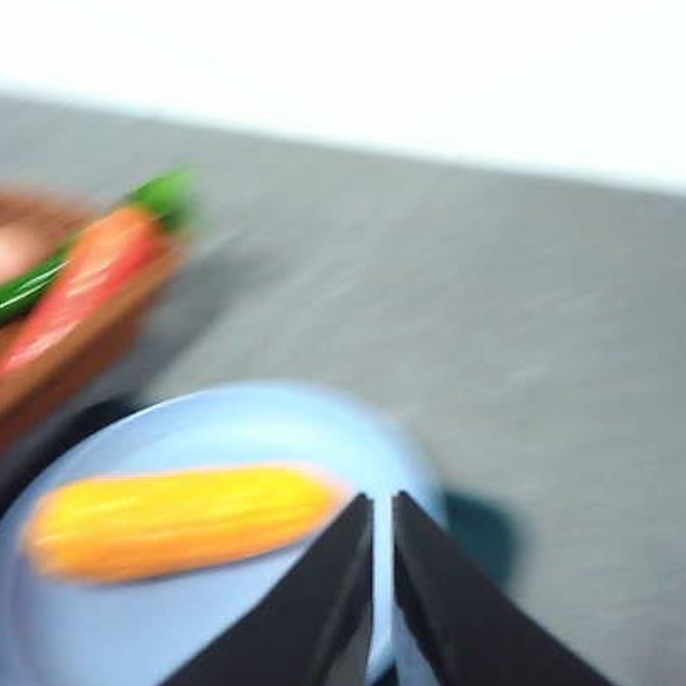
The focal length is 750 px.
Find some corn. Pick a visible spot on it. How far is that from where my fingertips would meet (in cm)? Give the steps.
Where the fingertips would meet: at (384, 514), depth ≈ 12.3 cm
Corn: at (117, 527), depth ≈ 33.5 cm
Ahead = object depth - fingertip depth = 33.5 - 12.3 = 21.2 cm
Right of the fingertips ≈ -11.8 cm
Down from the fingertips ≈ 5.6 cm
Distance = sqrt(ahead^2 + right^2 + down^2) = sqrt(21.2^2 + (-11.8)^2 + 5.6^2) = 24.9 cm
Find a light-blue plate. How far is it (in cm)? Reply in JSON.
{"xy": [60, 648], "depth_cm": 32.7}
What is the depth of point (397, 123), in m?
0.723
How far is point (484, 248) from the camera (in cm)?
61.1
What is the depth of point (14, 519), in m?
0.356
